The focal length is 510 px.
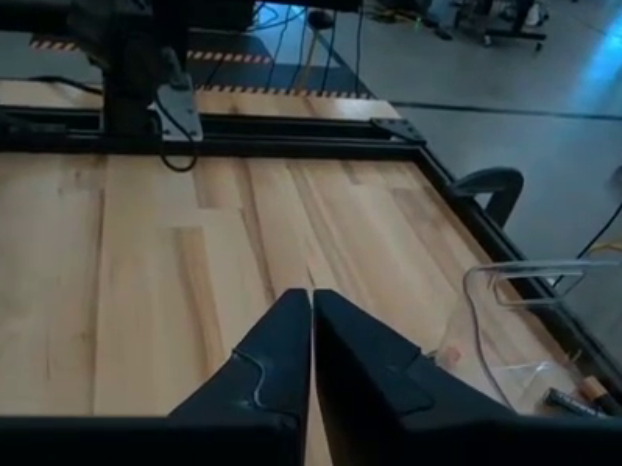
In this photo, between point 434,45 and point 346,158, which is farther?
point 434,45

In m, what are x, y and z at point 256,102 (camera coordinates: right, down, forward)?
(-0.078, -0.185, 0.709)

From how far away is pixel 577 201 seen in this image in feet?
8.500

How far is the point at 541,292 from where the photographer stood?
49.3 centimetres

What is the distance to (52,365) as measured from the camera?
0.334m

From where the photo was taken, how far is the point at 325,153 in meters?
0.636

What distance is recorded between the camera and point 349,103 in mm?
766

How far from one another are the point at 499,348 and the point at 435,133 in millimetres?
2622

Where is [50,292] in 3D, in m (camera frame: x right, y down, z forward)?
(-0.206, 0.047, 0.383)

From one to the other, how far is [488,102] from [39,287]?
138.46 inches

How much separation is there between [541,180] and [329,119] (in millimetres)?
2310

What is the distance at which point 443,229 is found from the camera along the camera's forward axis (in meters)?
0.567

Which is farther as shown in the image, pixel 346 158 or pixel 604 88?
pixel 604 88

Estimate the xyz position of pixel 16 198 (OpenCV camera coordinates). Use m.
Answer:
(-0.283, -0.033, 0.459)

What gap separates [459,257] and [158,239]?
30.0cm

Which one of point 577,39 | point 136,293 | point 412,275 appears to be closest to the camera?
point 136,293

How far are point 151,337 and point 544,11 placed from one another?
5.906 m

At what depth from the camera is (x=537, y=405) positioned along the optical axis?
1.323 ft

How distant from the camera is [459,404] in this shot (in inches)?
2.46

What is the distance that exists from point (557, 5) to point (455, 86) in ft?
10.508

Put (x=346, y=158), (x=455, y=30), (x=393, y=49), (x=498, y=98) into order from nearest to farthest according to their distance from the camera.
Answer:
(x=346, y=158)
(x=498, y=98)
(x=393, y=49)
(x=455, y=30)

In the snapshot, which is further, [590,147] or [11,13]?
[590,147]

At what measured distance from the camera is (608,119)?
142.17 inches
